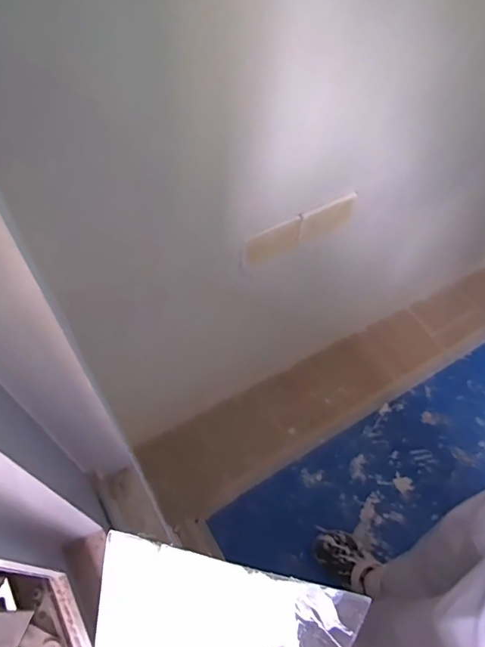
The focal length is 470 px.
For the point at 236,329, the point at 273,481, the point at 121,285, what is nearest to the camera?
the point at 273,481

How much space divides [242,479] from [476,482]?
658 mm

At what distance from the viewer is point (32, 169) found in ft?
4.108

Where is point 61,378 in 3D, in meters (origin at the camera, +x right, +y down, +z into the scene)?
(-0.095, 0.029, 0.239)

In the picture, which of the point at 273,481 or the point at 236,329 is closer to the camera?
the point at 273,481

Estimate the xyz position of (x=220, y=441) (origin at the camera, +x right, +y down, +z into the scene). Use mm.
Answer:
(-64, 344, 1327)

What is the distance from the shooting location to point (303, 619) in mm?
242

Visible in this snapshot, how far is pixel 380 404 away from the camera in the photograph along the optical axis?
1454 millimetres

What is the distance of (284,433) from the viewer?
1.368m

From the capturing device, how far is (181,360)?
1505 millimetres

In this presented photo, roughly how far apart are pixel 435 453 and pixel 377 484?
205mm

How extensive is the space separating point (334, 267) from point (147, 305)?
0.682 m

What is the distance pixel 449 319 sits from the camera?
1.622 meters

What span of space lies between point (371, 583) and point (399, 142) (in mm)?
1382

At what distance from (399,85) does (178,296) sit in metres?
0.962

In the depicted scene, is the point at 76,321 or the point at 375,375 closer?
the point at 76,321

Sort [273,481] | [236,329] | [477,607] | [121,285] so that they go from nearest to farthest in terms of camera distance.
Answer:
[477,607] < [273,481] < [121,285] < [236,329]

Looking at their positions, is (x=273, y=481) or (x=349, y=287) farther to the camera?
(x=349, y=287)

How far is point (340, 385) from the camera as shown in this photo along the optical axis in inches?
58.68

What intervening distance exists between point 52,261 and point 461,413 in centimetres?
127.7

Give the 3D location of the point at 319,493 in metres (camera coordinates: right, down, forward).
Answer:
(0.214, 0.476, 1.283)

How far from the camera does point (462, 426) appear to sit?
142.3 centimetres

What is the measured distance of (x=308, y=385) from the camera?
144.3 centimetres
